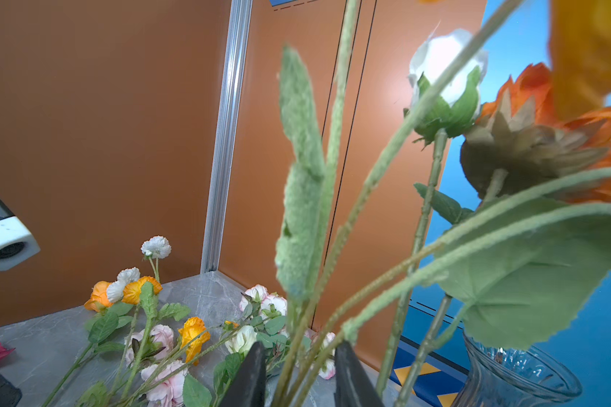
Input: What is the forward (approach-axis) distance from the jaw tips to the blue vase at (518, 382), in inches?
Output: 3.0 in.
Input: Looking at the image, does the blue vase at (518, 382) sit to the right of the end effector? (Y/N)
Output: Y.
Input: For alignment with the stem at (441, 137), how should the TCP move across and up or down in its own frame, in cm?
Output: The gripper should go 8.9 cm right and 5.8 cm up.
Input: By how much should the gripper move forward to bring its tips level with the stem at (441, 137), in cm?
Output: Estimated 9.1 cm.
